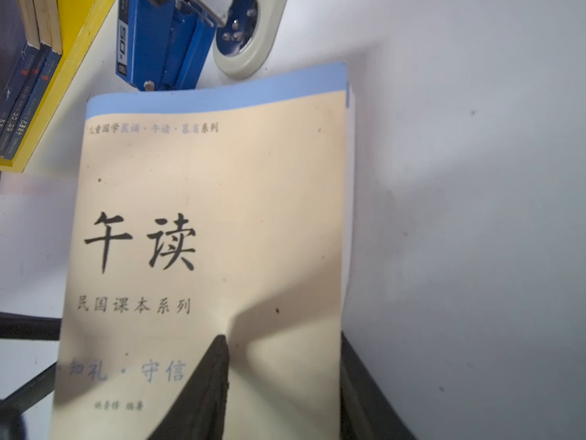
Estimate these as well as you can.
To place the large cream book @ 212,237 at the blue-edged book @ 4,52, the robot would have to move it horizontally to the left in the image.
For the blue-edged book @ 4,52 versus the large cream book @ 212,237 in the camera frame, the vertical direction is up.
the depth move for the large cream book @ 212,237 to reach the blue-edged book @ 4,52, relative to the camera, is farther
